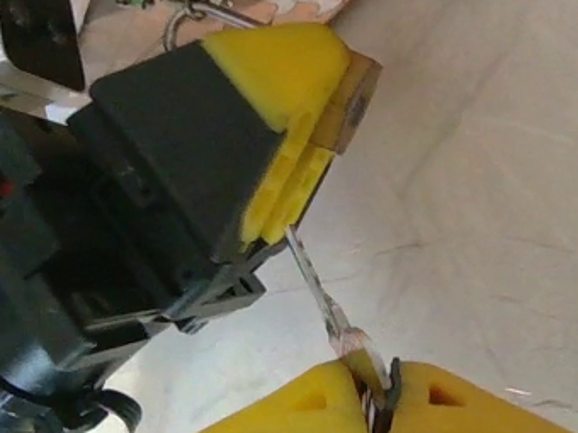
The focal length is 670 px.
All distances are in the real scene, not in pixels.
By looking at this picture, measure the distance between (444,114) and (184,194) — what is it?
0.275 feet

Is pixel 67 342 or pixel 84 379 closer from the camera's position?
pixel 67 342

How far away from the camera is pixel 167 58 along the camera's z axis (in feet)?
0.587

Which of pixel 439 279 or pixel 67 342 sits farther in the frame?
pixel 439 279

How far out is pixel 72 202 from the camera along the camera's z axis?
0.590ft

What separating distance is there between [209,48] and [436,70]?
0.242ft

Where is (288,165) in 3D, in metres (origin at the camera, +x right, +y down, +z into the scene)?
(0.000, -0.015, 0.189)

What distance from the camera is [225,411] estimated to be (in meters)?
0.356

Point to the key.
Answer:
(335, 323)

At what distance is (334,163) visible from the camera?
261mm

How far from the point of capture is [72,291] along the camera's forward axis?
0.168 m

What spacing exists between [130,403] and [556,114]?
0.159 m

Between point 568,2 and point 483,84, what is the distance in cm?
3.5

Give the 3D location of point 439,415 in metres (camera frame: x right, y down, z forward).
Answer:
(0.017, 0.022, 0.076)

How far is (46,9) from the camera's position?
22.5 centimetres

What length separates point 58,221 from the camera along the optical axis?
16.9 centimetres

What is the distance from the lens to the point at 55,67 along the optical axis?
0.726 ft
